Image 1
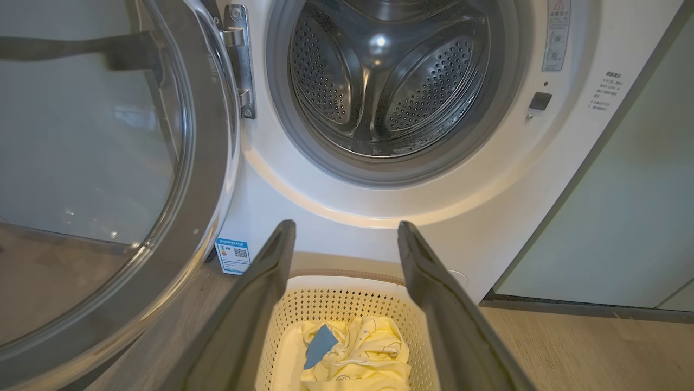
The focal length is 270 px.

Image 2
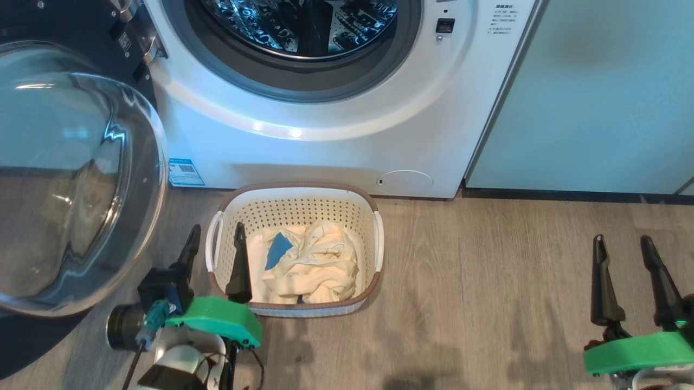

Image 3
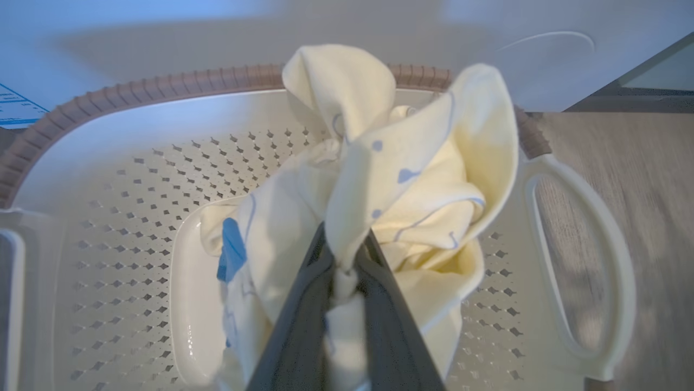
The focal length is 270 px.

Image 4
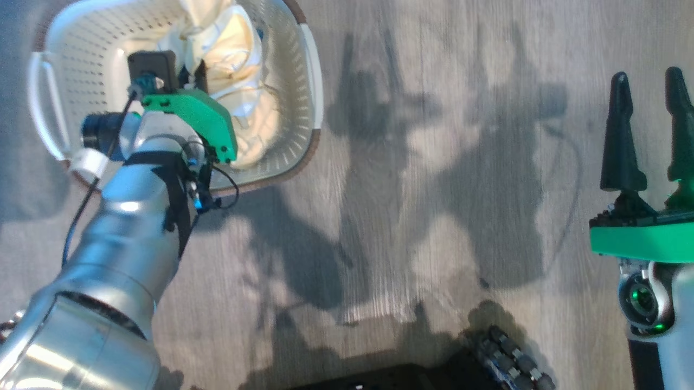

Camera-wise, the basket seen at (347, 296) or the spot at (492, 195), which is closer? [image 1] the spot at (492, 195)
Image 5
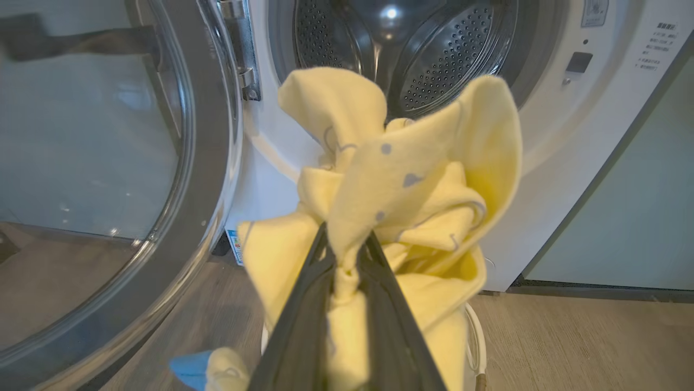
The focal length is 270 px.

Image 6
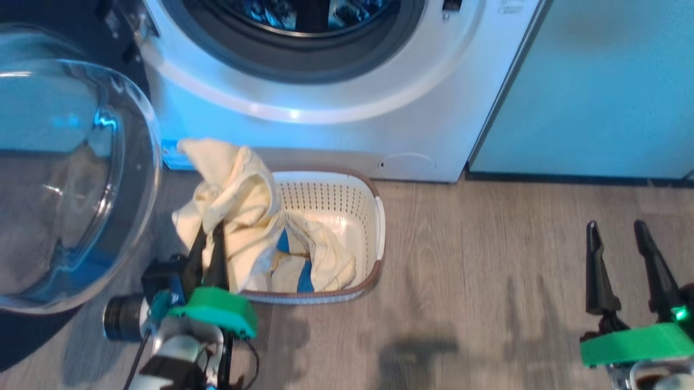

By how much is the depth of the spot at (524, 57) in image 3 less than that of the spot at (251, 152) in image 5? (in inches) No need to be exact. 7 in
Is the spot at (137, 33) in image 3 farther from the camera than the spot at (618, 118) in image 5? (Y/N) N
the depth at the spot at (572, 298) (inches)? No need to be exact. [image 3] approx. 12 in
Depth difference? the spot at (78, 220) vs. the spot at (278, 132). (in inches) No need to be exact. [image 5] approx. 5 in
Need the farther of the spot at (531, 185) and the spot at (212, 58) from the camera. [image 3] the spot at (212, 58)
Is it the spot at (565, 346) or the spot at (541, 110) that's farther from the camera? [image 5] the spot at (565, 346)
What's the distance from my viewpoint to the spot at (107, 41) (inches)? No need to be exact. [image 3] approx. 7 in
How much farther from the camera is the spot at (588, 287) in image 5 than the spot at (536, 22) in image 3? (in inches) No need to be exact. 15 in
